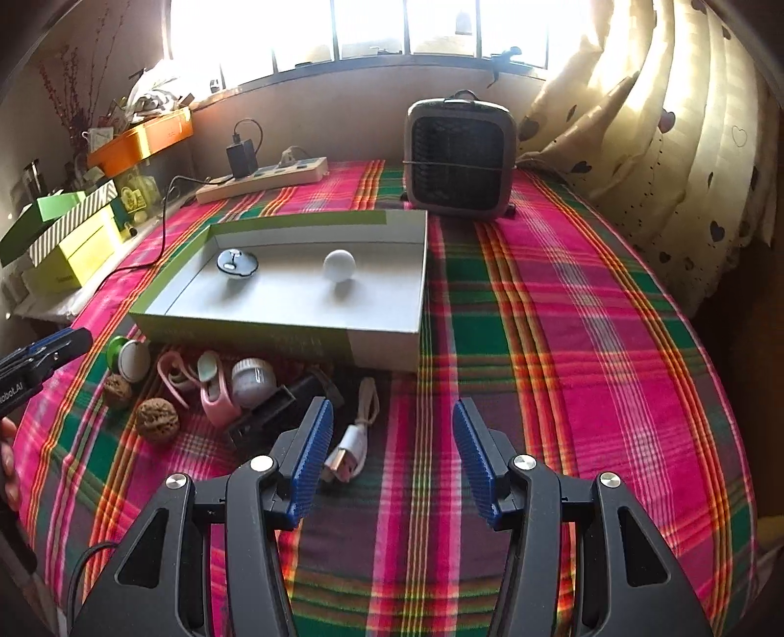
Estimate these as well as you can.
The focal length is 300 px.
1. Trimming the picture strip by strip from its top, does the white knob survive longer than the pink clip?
No.
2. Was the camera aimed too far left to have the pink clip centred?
No.
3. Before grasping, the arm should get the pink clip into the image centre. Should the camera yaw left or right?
Left.
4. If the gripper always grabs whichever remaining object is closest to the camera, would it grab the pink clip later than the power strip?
No.
